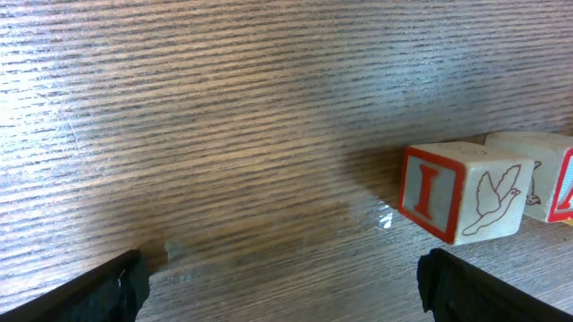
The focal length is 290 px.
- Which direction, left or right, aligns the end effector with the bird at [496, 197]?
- Compared with the jaws, the bird at [496, 197] is off to the right.
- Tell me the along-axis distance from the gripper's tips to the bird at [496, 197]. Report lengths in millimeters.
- The approach-axis offset between the TCP and the bird at [496, 197] is 11 millimeters.
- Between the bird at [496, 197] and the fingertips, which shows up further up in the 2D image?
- The bird at [496, 197] is further up in the 2D image.
